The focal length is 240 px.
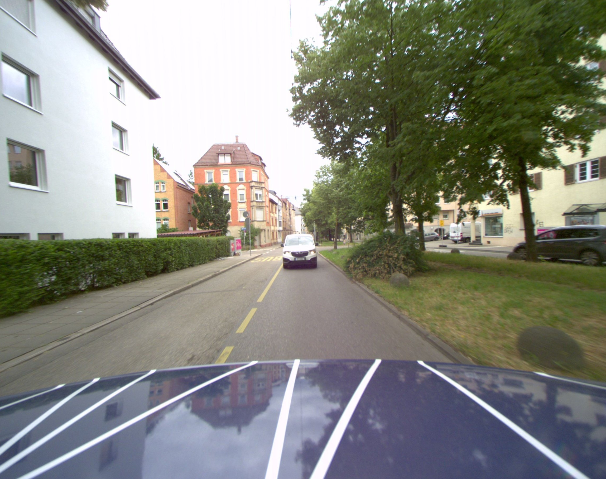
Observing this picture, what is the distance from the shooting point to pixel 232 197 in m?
39.0

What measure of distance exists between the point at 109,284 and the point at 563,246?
1813cm

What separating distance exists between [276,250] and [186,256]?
19.9 meters

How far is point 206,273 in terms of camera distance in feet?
40.0

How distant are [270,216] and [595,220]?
45.5 meters

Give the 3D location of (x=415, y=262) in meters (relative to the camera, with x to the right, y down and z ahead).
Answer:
(3.63, 0.71, 7.81)

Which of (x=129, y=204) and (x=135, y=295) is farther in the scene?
(x=129, y=204)

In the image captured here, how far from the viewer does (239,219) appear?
1541 inches

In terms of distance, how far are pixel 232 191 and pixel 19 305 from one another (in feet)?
115

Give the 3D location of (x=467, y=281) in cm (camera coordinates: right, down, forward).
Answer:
(451, 114, 668)

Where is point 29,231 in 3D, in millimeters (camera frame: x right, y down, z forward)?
(-9554, -288, 8155)

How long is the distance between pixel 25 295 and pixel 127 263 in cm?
341

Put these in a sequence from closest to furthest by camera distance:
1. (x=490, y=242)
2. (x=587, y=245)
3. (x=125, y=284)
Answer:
(x=125, y=284), (x=587, y=245), (x=490, y=242)

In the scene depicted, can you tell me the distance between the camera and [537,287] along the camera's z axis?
591 centimetres

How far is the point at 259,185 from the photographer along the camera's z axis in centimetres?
3926

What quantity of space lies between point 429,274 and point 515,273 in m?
2.29

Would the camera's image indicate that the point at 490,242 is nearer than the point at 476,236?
Yes

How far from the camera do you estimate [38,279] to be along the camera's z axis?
5.78 meters

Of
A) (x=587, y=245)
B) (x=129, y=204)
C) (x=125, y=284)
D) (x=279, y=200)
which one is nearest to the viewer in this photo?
(x=125, y=284)

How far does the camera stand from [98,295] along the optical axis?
752 centimetres

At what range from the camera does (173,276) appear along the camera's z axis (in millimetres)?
11181

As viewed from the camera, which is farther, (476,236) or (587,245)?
(476,236)

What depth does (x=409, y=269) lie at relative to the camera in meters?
7.59
